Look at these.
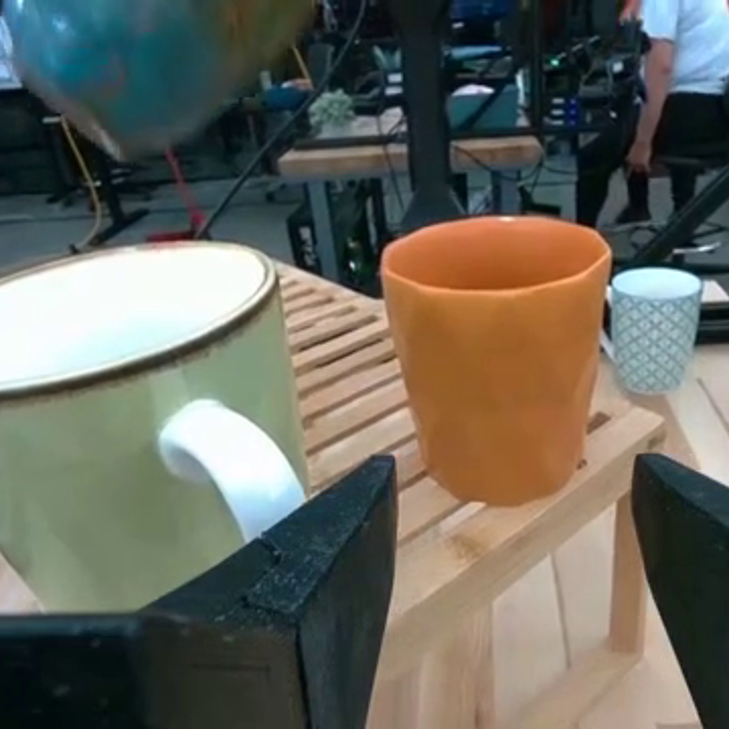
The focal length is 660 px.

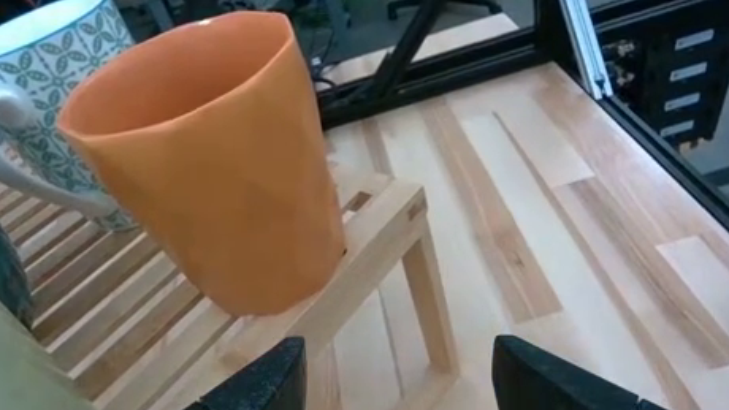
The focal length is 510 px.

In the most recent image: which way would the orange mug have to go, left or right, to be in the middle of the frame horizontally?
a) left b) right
b
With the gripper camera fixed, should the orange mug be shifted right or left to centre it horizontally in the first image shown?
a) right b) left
b
